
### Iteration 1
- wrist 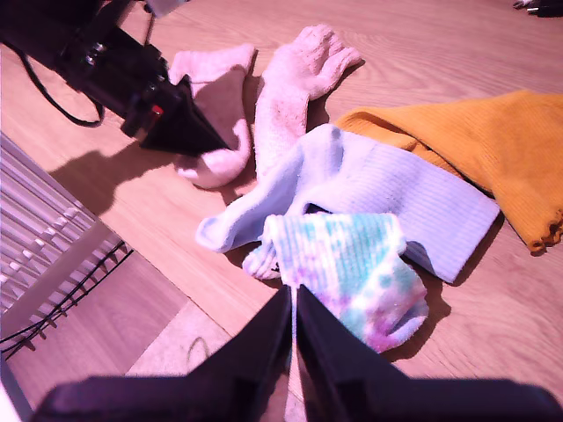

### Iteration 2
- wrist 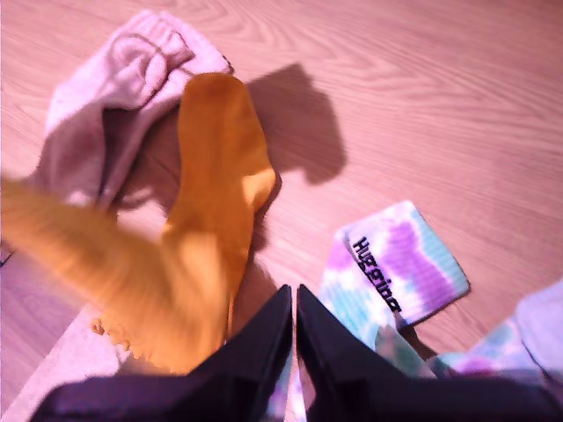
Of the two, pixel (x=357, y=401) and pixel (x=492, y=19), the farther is pixel (x=492, y=19).
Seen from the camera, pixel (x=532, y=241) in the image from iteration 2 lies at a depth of 0.26 metres.
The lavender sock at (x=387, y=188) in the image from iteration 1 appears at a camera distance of 0.28 metres.
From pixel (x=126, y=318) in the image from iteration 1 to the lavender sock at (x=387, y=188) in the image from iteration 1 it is 1.16 metres.
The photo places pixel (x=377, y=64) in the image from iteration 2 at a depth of 0.34 metres.
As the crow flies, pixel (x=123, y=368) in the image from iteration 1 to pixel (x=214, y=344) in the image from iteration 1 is 0.29 metres.
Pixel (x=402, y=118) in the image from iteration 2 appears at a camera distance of 0.32 metres.
